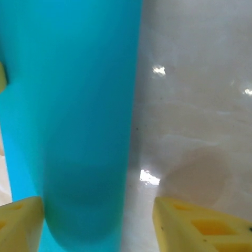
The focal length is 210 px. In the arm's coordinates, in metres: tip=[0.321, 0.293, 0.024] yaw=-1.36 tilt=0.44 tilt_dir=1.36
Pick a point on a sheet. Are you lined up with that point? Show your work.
Sheet: at (66, 105)
Going straight down, the gripper lands at: (99, 205)
Error right in the picture ≈ -0.015 m
Error up in the picture ≈ 0.045 m
Picture right, in the arm's axes = (cos(yaw), sin(yaw)) = (cos(-1.36), sin(-1.36)) = (0.209, -0.978)
Picture up, in the arm's axes = (-sin(yaw), cos(yaw)) = (0.978, 0.209)
Move = error right × picture right + error up × picture up = -0.015 × (0.209, -0.978) + 0.045 × (0.978, 0.209) = (0.041, 0.024) m
Goal = tip + move = (0.321, 0.293) + (0.041, 0.024) = (0.362, 0.317) m
Distance to move = √(0.041² + 0.024²) = 0.048 m
Lined up (within 0.02 m)? 0.048 ≥ 0.02, so no
